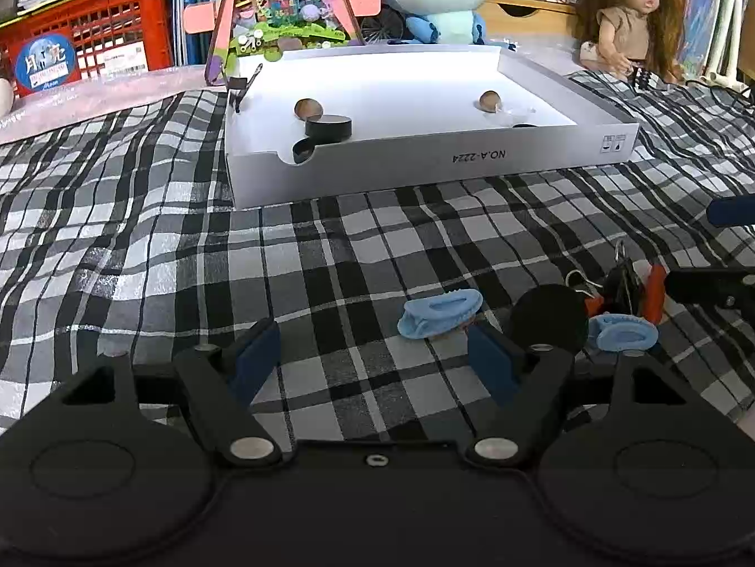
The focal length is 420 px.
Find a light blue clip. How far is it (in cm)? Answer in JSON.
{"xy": [438, 313], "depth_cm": 16.2}
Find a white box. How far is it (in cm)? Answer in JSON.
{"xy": [435, 165], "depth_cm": 24.3}
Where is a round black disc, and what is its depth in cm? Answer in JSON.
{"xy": [546, 318], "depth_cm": 15.8}
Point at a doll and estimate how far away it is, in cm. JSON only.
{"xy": [630, 14], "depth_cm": 48.9}
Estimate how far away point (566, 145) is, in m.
0.263
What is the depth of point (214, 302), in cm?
17.2
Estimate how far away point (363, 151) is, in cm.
22.5
